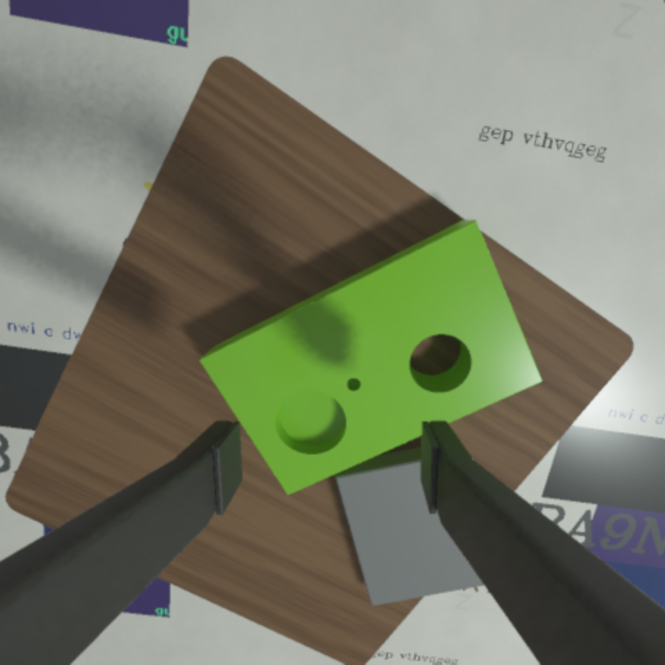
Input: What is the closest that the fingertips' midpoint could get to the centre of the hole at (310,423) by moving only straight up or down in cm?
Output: 2.3
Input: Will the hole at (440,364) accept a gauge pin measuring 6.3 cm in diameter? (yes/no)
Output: no
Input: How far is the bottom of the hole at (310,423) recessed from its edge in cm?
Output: 0.9
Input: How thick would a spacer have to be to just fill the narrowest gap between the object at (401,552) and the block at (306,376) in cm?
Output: 0.7
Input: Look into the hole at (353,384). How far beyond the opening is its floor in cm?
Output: 0.6
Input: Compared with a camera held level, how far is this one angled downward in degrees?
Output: 74
